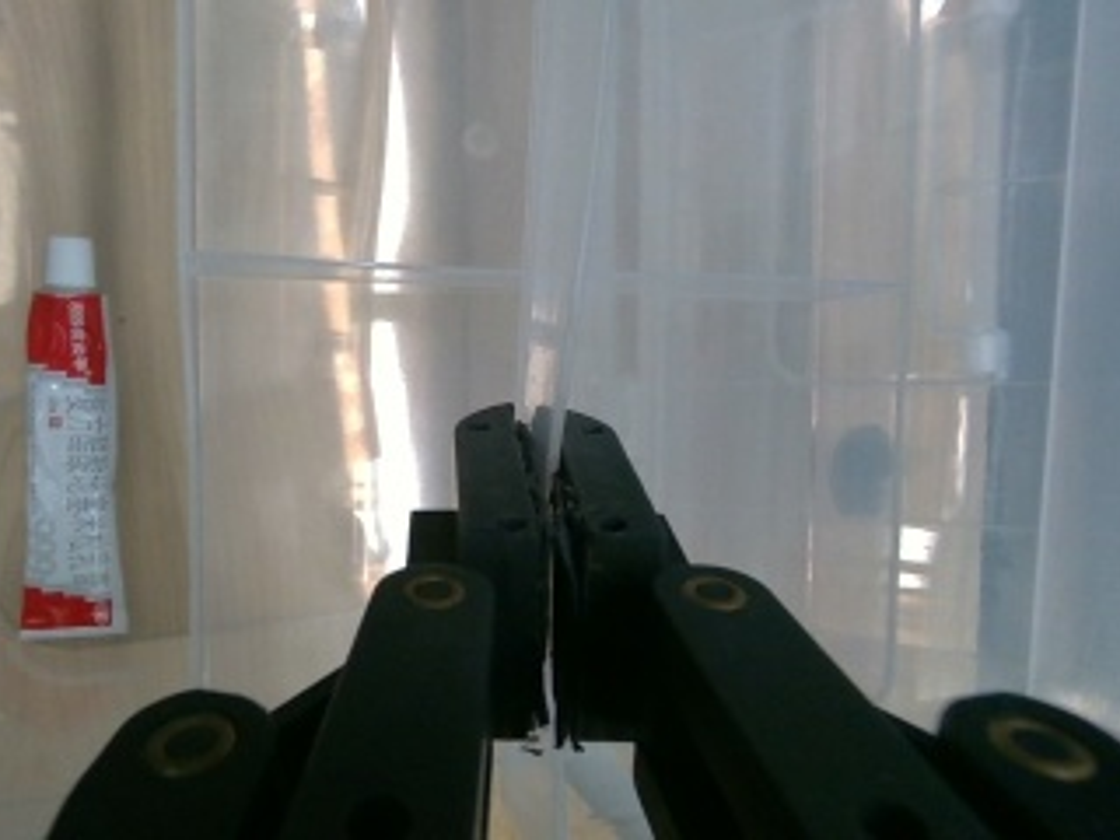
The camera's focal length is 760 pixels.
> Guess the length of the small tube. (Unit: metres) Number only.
0.128
